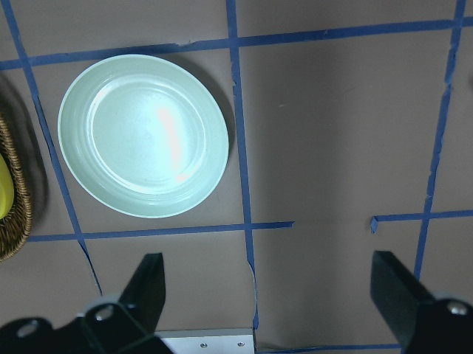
From the image, the width of the plate seen at x=142, y=128 is estimated at 194 mm.
From the viewpoint of this photo, the plate seen at x=142, y=128 is 409 mm away.
